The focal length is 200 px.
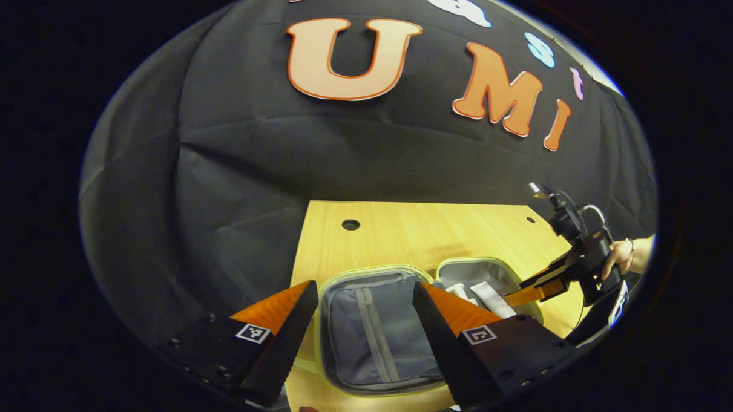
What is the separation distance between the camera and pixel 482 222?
0.715 metres

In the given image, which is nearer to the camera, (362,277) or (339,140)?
(362,277)

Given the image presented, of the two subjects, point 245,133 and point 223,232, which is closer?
point 245,133

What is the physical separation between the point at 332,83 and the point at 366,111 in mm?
129

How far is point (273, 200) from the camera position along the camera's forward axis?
26.85 inches

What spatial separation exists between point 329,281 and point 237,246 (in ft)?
1.669

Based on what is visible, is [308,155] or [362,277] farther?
[308,155]

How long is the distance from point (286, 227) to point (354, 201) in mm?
313

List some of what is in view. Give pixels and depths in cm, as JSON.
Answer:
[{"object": "open suitcase", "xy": [380, 332], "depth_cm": 30.0}, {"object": "tabletop", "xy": [404, 228], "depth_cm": 66.2}]

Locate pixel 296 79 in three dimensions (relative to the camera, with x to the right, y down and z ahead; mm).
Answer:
(-180, -371, 374)

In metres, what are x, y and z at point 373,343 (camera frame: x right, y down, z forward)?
(0.014, 0.291, 0.276)

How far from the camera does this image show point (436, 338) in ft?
0.268

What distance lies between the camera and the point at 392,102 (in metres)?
0.453

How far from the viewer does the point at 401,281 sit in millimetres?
416

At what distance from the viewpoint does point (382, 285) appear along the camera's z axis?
0.407 metres

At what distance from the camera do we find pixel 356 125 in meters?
0.507

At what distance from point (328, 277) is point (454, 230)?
1.592ft

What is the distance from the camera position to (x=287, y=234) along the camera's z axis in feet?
2.527
